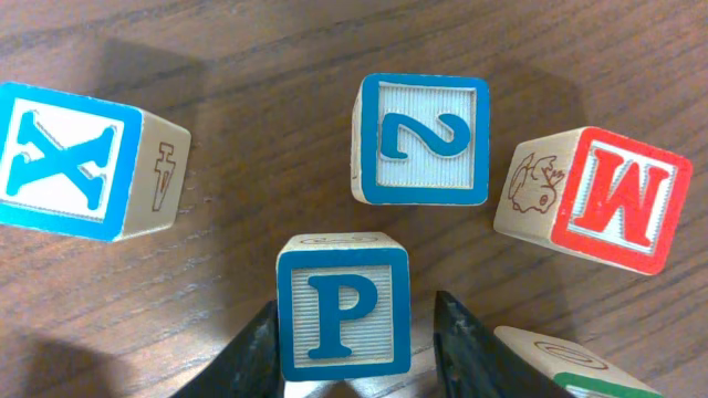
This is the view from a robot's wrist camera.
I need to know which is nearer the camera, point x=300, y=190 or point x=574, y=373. Point x=574, y=373
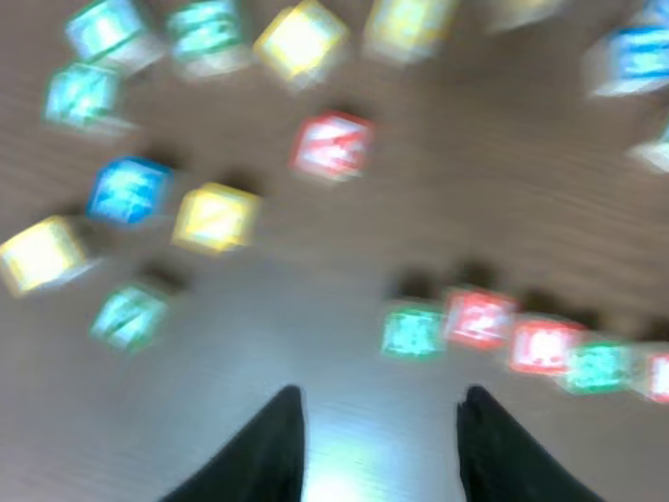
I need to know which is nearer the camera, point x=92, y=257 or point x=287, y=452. Point x=287, y=452
